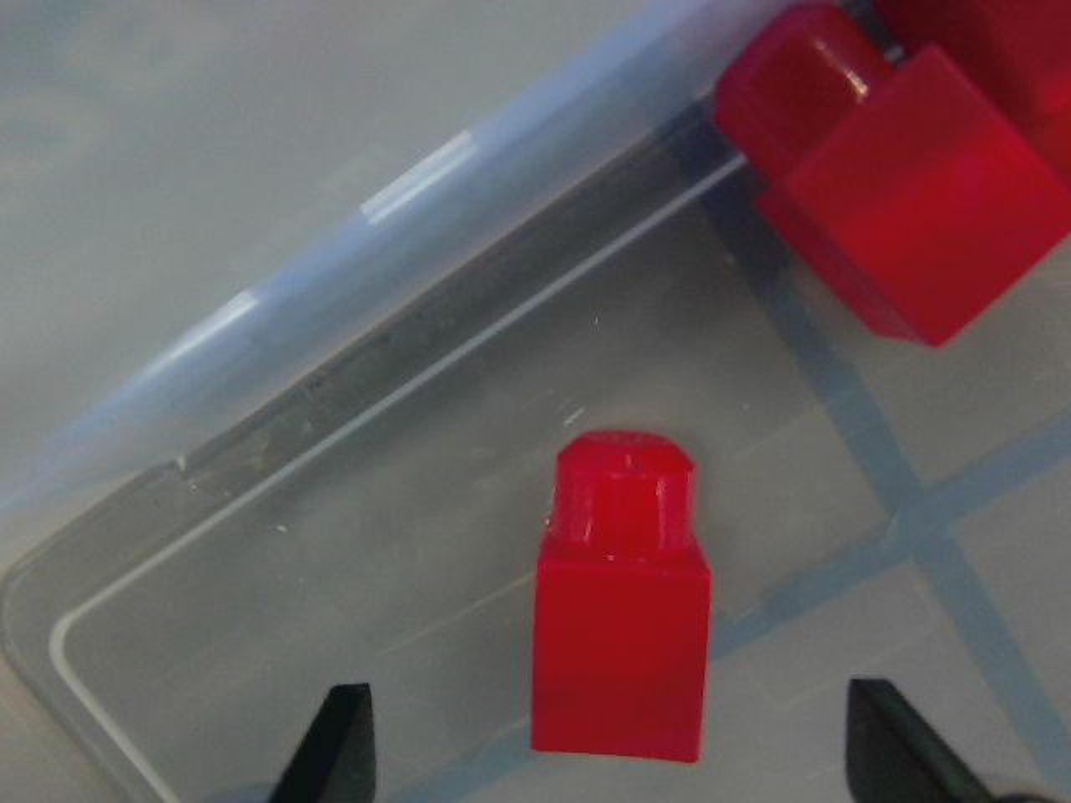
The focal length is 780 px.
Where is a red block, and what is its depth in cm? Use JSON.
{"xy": [620, 611], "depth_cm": 13.8}
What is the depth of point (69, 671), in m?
0.187
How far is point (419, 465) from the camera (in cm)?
17.2
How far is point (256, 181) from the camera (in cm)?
13.9
